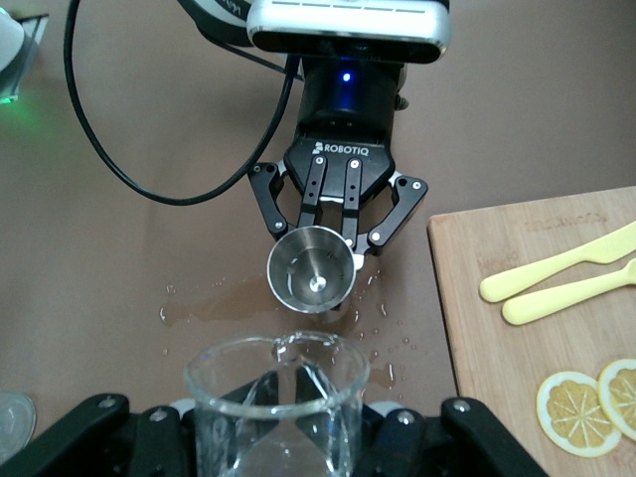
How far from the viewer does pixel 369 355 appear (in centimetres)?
35.7

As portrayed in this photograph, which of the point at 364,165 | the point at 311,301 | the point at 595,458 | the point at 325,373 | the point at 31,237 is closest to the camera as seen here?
the point at 325,373

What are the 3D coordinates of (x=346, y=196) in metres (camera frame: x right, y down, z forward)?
(0.016, -0.028, 0.244)

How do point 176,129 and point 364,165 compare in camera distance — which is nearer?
point 364,165

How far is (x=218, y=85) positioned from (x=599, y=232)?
47.8 cm

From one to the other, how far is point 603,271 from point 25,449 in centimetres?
38.4

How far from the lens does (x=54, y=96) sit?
59.2 centimetres

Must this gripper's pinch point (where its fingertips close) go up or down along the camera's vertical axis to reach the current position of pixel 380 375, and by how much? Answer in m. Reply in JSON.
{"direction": "down", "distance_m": 0.063}

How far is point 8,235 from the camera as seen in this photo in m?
0.506

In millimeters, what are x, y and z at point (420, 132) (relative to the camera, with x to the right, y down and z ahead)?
(113, -121, 432)

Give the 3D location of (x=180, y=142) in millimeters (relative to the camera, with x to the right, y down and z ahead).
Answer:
(-183, -128, 502)

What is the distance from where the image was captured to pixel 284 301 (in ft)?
0.714

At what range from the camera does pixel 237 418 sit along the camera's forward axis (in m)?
0.097

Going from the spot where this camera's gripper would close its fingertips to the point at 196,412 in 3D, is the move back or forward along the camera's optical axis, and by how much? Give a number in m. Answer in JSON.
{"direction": "back", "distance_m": 0.059}

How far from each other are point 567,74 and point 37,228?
672 millimetres

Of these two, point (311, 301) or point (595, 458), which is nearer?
point (311, 301)

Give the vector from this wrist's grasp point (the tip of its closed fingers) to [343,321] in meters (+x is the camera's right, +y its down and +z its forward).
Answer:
(0.033, 0.019, 0.209)

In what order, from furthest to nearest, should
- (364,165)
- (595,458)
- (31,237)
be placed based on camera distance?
(31,237) > (595,458) > (364,165)

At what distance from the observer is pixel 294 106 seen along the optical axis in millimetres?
484

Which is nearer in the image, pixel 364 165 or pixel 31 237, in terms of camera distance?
pixel 364 165

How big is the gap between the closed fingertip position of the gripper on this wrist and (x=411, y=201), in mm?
138

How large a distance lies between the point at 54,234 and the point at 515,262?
0.538 m

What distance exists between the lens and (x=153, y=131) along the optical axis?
52.0 cm

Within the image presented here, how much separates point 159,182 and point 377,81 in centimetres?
33.5

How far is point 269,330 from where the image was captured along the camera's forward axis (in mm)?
385

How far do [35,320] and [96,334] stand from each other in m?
0.090

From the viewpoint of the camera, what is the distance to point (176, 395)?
14.98 inches
